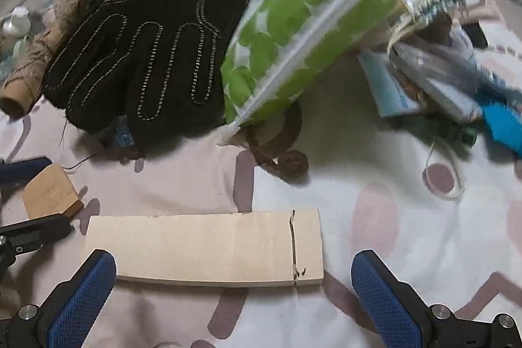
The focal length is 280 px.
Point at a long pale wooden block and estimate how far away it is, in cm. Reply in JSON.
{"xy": [249, 249], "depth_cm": 11.9}
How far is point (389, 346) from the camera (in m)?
0.067
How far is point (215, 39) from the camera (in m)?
0.189
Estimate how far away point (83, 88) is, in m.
0.159
